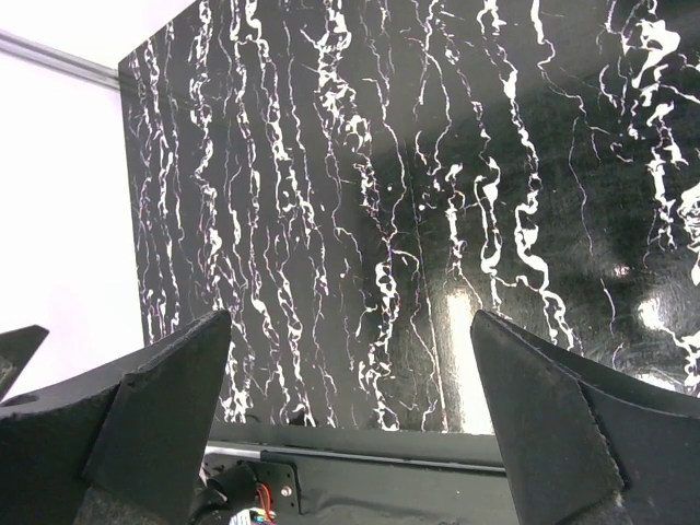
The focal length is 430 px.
(1) what depth is the surface at x=629, y=387 at
(in inches)
Solution: around 3in
(2) If I'm looking through this camera, how far away is the surface at x=336, y=205, in inches?
Solution: around 22in
(3) Can you tell if the surface at x=13, y=271 is more than 40in away from the camera?
Solution: nope
(4) Next, the distance between the surface at x=13, y=271 and the surface at x=61, y=138. (in inches)
Solution: around 10in
(5) In the actual world, the surface at x=431, y=280 is how far from the surface at x=374, y=162, in inches?
Solution: around 6in
(6) How far away from the viewer does the surface at x=563, y=256 sit, in inches?
Solution: around 16in
